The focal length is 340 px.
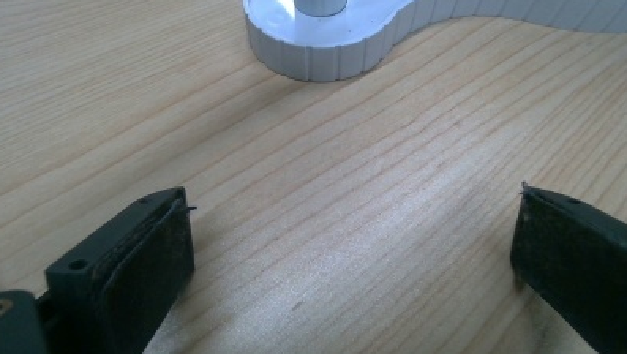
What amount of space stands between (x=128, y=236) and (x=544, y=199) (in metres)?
0.086

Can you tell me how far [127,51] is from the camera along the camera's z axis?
136 millimetres

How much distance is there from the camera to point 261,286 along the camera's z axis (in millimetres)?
93

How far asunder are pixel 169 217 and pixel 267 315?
0.037m

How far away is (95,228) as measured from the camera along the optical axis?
102 millimetres

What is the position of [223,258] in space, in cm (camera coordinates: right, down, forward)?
(-2.6, 2.3, 9.7)

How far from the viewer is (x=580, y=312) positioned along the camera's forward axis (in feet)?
0.224

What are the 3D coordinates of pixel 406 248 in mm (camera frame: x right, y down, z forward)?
(27, 21, 98)

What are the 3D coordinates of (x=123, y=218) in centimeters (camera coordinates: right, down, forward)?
(-3.8, 0.8, 6.8)

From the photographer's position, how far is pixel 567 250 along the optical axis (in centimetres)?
6.9

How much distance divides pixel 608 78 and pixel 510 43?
0.121 ft

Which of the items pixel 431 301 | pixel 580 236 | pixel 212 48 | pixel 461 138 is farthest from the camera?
pixel 212 48

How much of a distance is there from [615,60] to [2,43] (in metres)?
0.243

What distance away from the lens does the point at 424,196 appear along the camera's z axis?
0.105 metres

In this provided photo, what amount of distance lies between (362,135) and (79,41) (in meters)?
0.121

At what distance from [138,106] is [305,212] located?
0.073m

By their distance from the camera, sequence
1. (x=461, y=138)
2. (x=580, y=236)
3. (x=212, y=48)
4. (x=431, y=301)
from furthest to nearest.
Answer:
(x=212, y=48) > (x=461, y=138) > (x=431, y=301) > (x=580, y=236)

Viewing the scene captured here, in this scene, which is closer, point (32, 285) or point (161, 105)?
point (32, 285)

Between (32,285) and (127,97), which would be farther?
(127,97)

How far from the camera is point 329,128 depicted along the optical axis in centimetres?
11.7

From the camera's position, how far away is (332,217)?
10.2 cm

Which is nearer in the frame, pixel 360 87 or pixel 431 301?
pixel 431 301

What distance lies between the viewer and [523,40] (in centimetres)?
13.7
